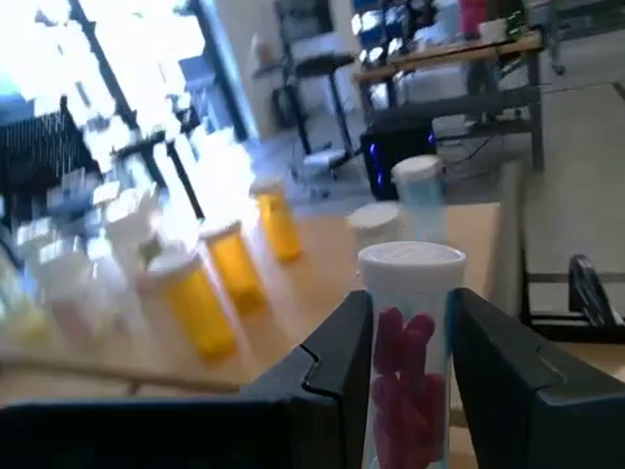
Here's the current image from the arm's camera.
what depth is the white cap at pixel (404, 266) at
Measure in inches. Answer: 3.7 inches or so.
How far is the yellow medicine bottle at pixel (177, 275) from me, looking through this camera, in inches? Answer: It's about 8.1 inches away.
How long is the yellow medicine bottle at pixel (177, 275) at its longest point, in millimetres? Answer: 64 millimetres or so.
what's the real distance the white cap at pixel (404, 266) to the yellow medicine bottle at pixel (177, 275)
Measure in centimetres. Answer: Around 15.2 centimetres.
